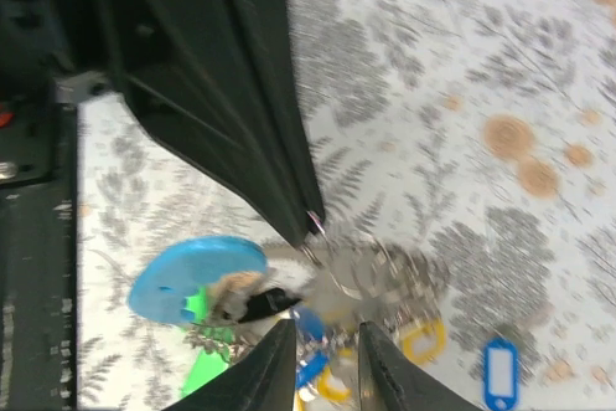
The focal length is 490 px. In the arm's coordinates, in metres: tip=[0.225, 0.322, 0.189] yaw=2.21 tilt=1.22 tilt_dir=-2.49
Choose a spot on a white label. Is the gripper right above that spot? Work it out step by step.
White label: pixel (500, 358)
Spot straight below the gripper: (340, 392)
Error right in the image ≈ 0.107 m
Error up in the image ≈ 0.021 m
Image right, in the arm's axes = (cos(yaw), sin(yaw)) = (cos(2.21), sin(2.21)) = (-0.597, 0.803)
Image up, in the arm's axes = (-sin(yaw), cos(yaw)) = (-0.803, -0.597)
Move = error right * image right + error up * image up = 0.107 * (-0.597, 0.803) + 0.021 * (-0.803, -0.597) = (-0.081, 0.073) m
Goal = tip + move = (0.225, 0.322) + (-0.081, 0.073) = (0.144, 0.395) m
Distance to move = sqrt((-0.081)^2 + 0.073^2) = 0.109 m
Lined up (within 0.02 m)? 0.109 >= 0.02, so no
